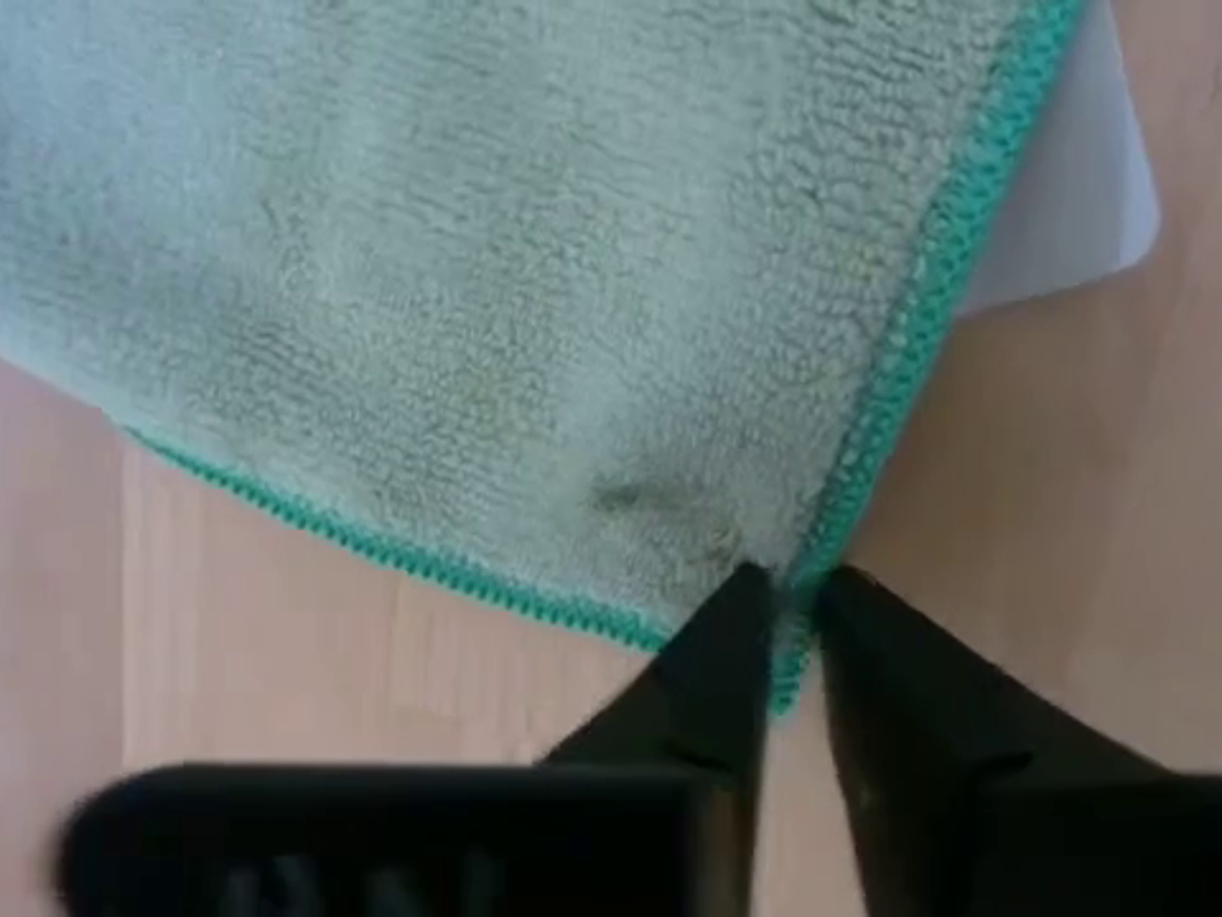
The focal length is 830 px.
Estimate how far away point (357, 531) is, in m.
0.12
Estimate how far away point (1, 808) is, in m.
0.14
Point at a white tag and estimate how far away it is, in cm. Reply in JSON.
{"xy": [1075, 217], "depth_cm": 9.2}
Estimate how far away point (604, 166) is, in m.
0.10
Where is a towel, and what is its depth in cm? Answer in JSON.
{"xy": [535, 281], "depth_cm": 10.8}
